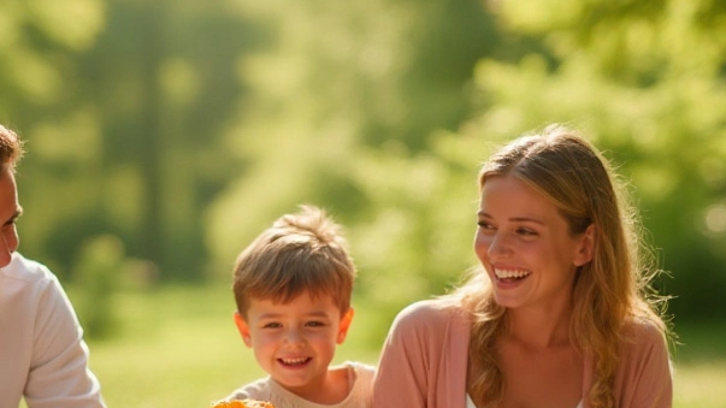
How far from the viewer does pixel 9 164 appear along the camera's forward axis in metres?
5.10

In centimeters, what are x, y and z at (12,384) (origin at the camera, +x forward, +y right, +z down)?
(538, -125, 64)

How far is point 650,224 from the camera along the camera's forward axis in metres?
20.1

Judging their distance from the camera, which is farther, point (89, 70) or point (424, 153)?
point (89, 70)

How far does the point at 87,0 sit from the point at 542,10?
11086mm

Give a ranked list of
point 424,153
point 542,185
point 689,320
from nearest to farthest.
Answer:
point 542,185
point 689,320
point 424,153

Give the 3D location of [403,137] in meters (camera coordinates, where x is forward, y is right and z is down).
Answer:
(31.91, 0.86, -1.38)

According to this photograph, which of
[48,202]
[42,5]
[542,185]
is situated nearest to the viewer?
[542,185]

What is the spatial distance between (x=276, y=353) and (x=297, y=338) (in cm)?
10

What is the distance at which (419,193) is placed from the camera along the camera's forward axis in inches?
781

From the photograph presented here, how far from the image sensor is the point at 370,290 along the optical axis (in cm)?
2018

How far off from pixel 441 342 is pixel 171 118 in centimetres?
4408

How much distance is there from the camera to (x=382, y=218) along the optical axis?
2061 centimetres

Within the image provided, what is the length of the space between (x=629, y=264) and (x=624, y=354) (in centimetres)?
32

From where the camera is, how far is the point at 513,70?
21.7 meters

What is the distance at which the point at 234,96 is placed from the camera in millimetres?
51361

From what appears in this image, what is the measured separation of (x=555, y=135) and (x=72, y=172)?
42.4 metres

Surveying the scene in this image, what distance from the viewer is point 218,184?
52.3m

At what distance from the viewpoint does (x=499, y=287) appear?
17.4 ft

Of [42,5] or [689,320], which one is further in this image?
[42,5]

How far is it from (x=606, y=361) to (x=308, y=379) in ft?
3.50

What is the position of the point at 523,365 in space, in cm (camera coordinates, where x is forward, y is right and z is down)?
(551, 58, 59)

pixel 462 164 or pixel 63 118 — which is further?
pixel 63 118
